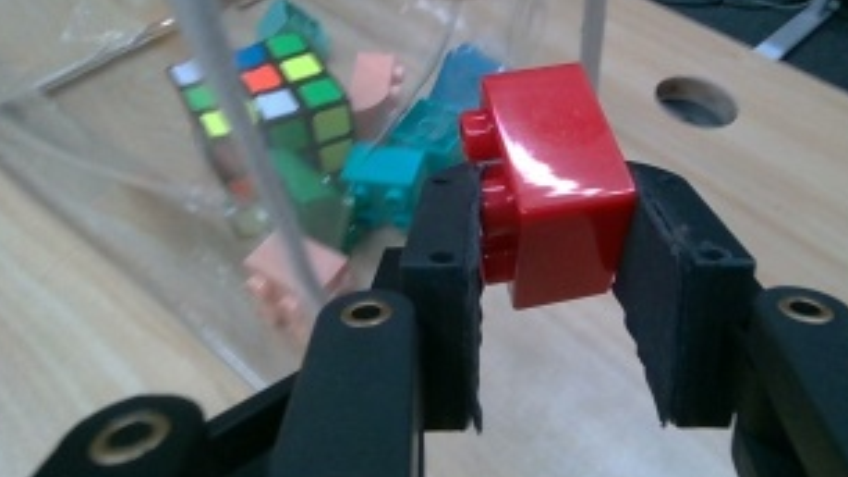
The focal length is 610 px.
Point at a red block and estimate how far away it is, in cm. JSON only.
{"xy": [536, 134], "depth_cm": 10.1}
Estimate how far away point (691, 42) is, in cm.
40.9
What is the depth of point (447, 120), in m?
0.288
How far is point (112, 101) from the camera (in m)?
0.310
